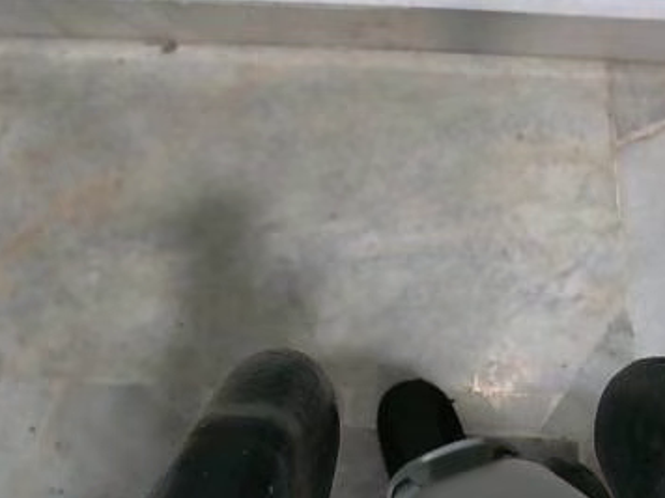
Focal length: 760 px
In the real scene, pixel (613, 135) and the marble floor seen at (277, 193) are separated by 0.299 metres, point to point.
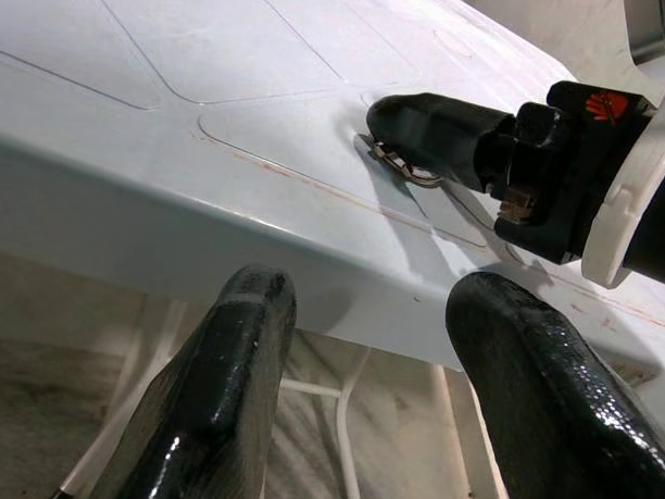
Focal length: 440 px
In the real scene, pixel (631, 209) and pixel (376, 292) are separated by 0.082 metres, point to point.
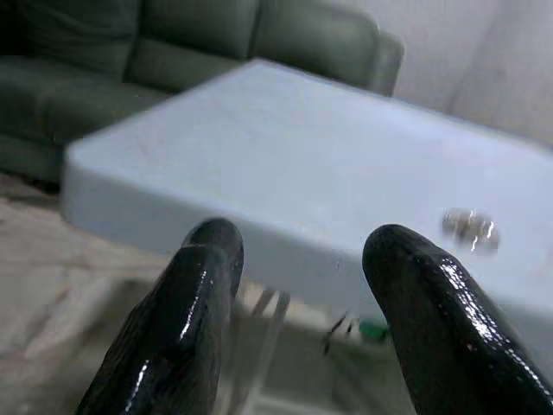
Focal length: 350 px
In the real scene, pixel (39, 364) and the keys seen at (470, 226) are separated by 0.959 metres, point to point.
